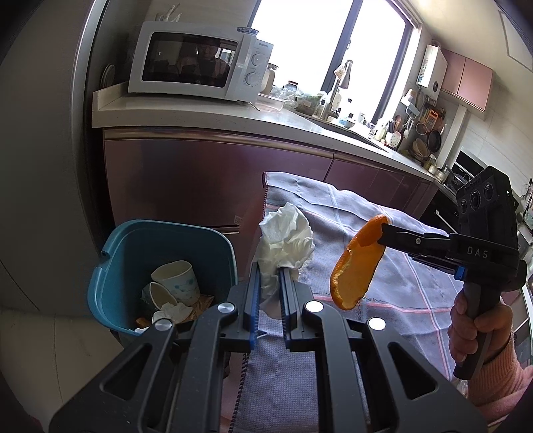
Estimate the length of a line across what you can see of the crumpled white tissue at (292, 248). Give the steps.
Actual size ≈ 3.8 cm
Edges: (255, 254), (315, 246)
Size in pixels = √((315 - 255)² + (254 - 246)²) = 61 px
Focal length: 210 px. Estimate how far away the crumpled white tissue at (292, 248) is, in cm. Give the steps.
Distance from the camera = focal length · actual size / size in pixels = 210 · 3.8 / 61 = 13.1 cm
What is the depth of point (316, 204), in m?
0.375
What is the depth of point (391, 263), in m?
0.311
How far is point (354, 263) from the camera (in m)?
0.162
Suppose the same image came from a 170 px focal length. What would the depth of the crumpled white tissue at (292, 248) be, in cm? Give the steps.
Distance from the camera = focal length · actual size / size in pixels = 170 · 3.8 / 61 = 10.6 cm
